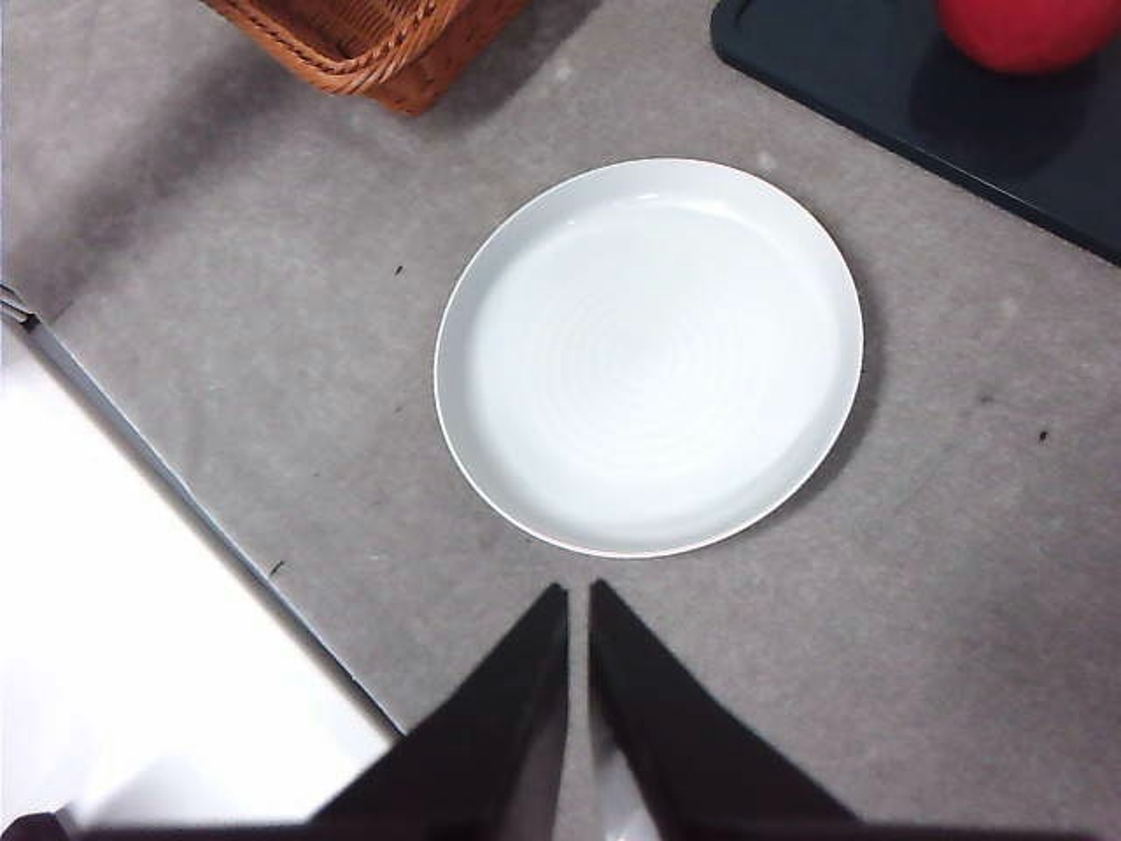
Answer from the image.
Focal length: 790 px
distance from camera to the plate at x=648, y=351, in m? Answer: 0.354
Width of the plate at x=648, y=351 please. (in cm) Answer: 18.7
